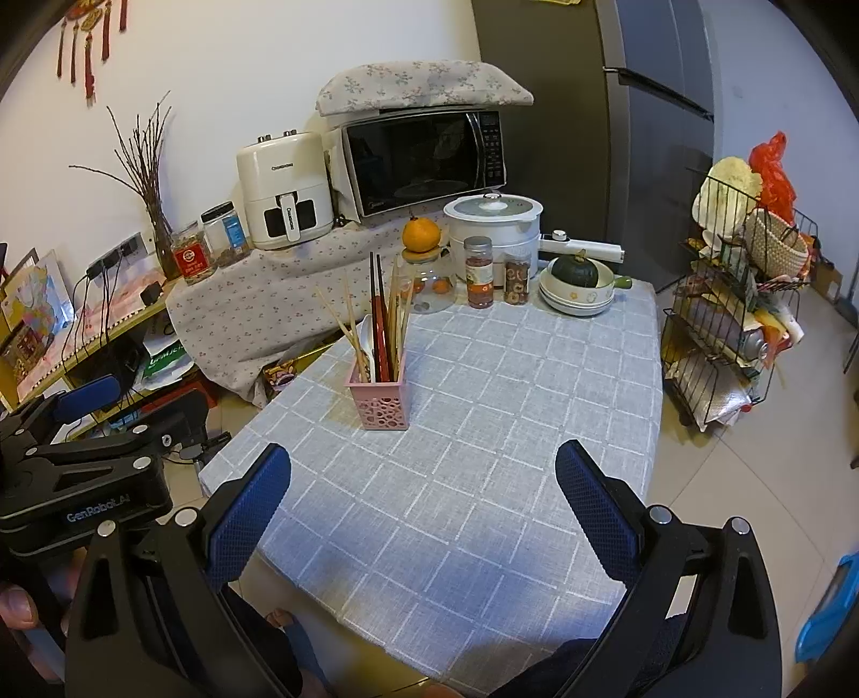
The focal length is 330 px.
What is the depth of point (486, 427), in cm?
46.5
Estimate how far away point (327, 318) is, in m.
0.877
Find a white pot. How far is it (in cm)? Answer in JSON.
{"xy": [508, 219], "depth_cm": 62.5}
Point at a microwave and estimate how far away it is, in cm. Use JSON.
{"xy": [416, 156], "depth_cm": 71.9}
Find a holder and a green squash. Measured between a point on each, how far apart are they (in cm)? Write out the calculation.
Holder: pixel (380, 403), depth: about 44.6 cm
Green squash: pixel (574, 270), depth: about 59.3 cm
Difference in the image plane: about 42.7 cm
Depth difference = 59.3 - 44.6 = 14.7 cm
Straight-line distance = sqrt(difference in the image plane^2 + depth difference^2) = sqrt(42.7^2 + 14.7^2) = 45.2 cm
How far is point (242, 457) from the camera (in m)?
0.465
